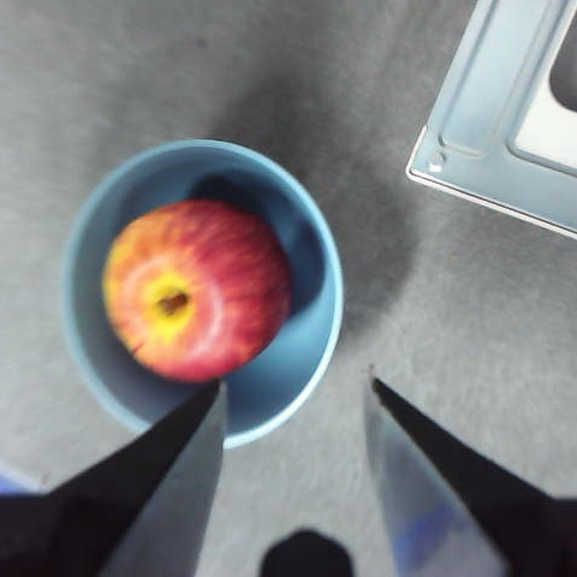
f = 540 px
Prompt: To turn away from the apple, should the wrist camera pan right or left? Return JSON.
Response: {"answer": "right"}

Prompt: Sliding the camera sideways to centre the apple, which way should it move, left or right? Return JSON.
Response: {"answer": "left"}

